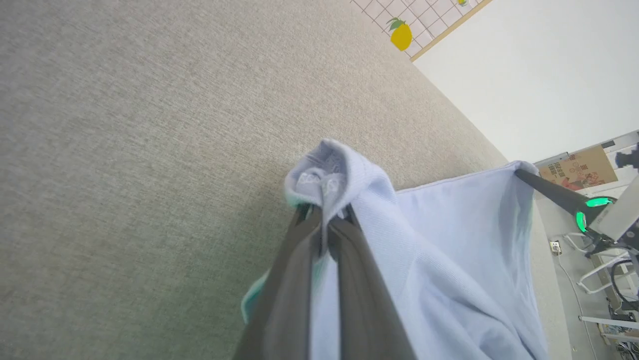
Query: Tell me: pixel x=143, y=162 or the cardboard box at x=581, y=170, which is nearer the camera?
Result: Pixel x=143, y=162 is nearer the lens.
